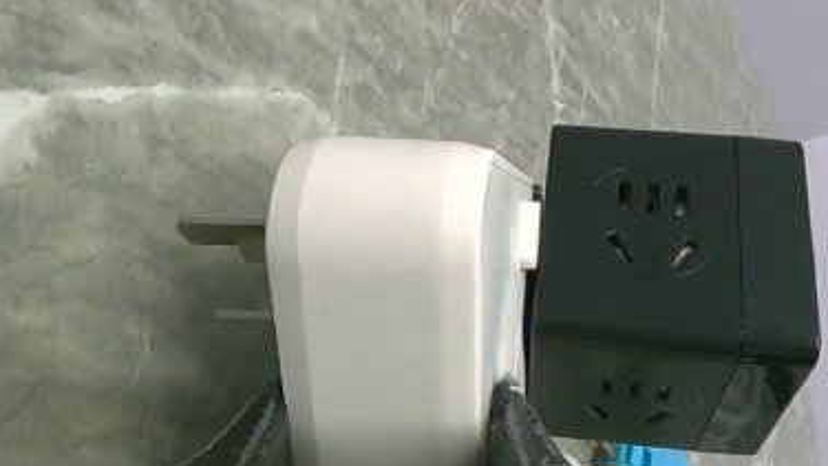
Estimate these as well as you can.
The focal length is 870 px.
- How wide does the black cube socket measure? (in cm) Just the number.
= 5.8
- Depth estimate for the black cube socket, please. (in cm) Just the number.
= 17.7
